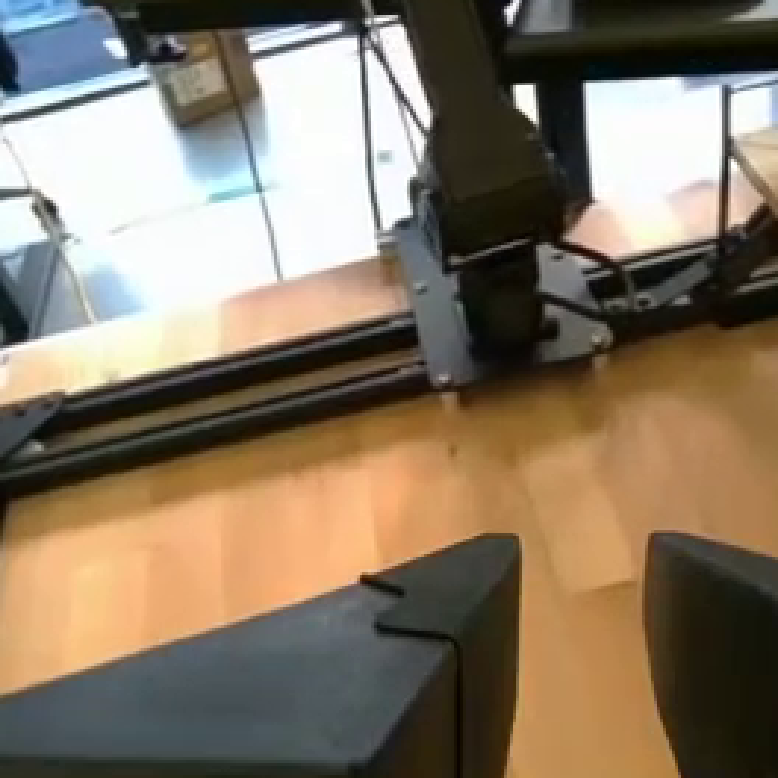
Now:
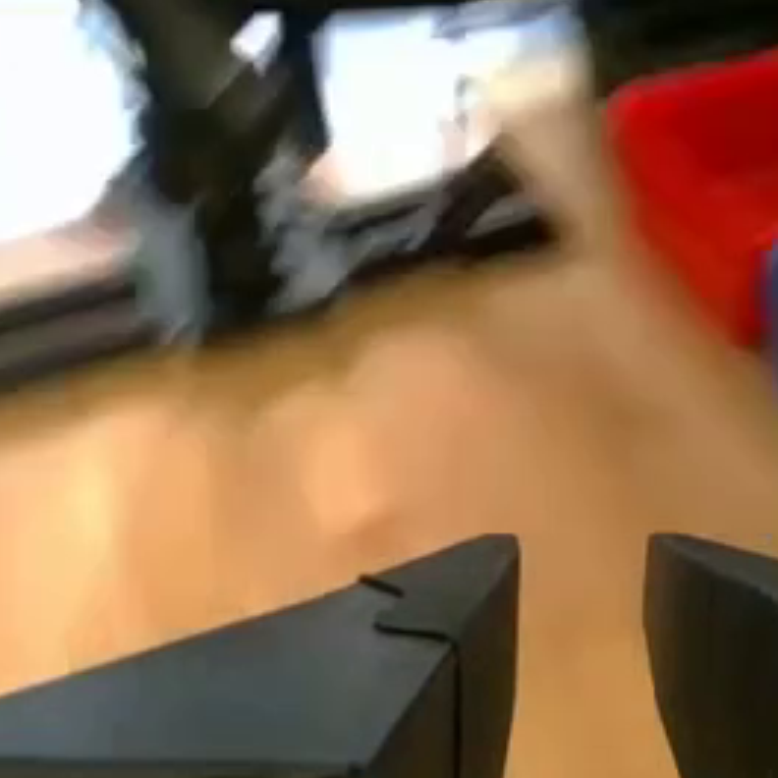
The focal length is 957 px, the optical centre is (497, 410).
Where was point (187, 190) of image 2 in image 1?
[459, 239]
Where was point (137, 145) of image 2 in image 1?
[419, 197]
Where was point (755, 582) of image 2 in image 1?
on the gripper
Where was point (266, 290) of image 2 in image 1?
[532, 342]
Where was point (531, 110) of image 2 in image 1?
out of view
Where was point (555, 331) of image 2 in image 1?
out of view
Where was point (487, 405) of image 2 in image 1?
[737, 467]
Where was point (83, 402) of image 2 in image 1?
[352, 443]
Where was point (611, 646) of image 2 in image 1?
out of view
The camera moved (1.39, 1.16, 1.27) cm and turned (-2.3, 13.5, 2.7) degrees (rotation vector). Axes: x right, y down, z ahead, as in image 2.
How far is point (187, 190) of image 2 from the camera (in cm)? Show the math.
Same point in image 1: (459, 239)
Lens distortion: small
Without the rotation = (459, 239) rotated by (2.3, -13.5, -2.7) degrees = (216, 199)
Disparity in x = 216 - 187 = 29 px
Pixels from centre = 216 - 497 = -281 px
Depth = (focal length * move right - pixels from centre * move ahead) / disparity = (957 * 1.39 - (-281) * 1.27) / 29 = (1330.23 - (-356.87)) / 29 = 1687.1 / 29 = 58.2 cm
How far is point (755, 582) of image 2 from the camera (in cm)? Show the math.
Same point in image 1: it moves with the camera, so can't triangulate
Depth by eye: about 8.1 cm
